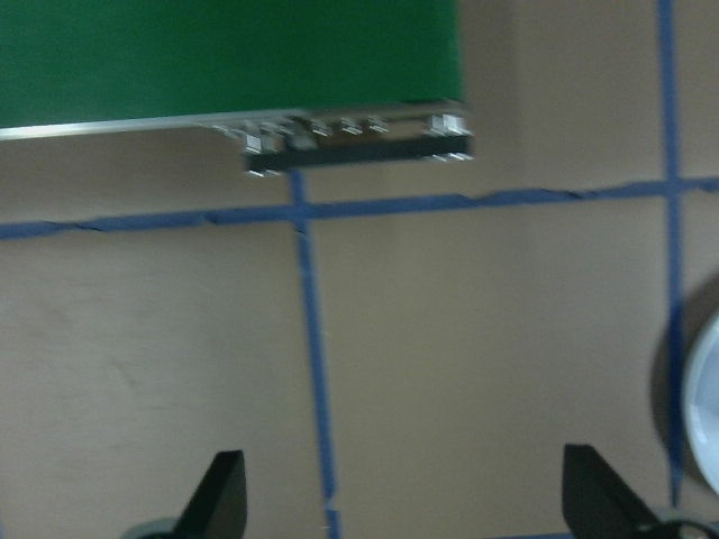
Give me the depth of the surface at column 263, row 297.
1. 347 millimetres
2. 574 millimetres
1
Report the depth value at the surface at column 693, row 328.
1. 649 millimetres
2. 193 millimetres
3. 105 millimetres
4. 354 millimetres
4
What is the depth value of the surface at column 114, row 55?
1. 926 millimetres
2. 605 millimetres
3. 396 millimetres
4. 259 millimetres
4
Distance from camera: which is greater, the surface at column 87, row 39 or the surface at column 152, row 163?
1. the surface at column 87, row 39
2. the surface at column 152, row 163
2
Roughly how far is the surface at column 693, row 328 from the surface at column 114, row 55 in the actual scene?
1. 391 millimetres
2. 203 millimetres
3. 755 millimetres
1
